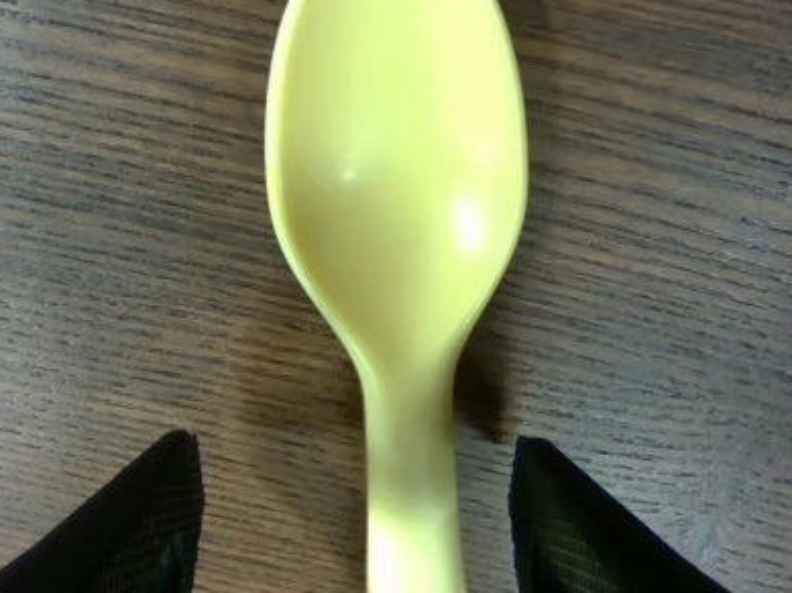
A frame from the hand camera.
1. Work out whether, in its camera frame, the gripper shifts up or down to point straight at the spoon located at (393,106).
Up
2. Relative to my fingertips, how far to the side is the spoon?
Right 0.2 in
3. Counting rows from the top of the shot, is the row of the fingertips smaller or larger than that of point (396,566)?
Smaller
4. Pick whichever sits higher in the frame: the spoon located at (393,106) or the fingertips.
The spoon located at (393,106)
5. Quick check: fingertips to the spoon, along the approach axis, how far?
0.4 in
